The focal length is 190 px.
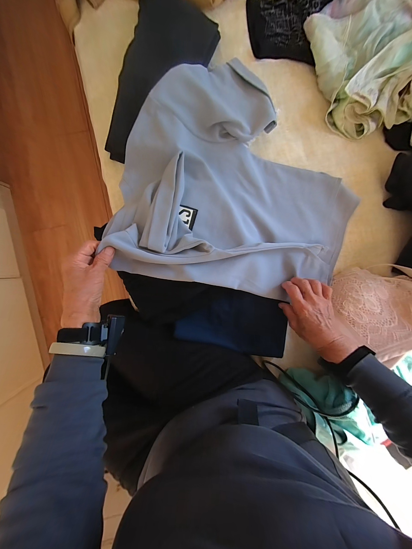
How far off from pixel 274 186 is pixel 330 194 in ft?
0.440

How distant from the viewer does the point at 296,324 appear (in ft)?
1.315

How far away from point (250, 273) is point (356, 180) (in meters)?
0.349

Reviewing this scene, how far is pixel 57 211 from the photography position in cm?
91.1

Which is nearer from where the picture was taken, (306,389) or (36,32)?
(306,389)

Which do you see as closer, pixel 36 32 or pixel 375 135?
pixel 375 135

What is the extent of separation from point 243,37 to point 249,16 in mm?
40

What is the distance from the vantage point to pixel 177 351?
0.418m

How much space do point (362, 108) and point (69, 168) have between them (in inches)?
42.10

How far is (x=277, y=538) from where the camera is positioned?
0.147m

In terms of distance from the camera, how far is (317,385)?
417 mm

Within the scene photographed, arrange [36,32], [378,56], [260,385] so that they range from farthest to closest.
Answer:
[36,32]
[378,56]
[260,385]

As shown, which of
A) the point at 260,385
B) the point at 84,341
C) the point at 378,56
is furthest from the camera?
the point at 378,56

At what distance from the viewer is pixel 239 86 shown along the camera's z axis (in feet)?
1.351

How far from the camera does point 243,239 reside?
40.3cm

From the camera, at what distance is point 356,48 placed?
0.413 metres

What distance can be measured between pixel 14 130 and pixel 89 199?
0.433m

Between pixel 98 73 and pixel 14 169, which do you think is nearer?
pixel 98 73

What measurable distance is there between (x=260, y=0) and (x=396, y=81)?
1.111 ft

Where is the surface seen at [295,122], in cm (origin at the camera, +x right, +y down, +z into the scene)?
(21.2, -35.9, 45.4)

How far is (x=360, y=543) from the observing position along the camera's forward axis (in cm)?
14.4

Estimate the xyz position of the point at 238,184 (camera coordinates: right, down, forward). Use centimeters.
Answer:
(7.2, -20.1, 42.8)

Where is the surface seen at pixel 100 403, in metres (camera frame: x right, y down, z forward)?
(-0.167, 0.205, 0.306)
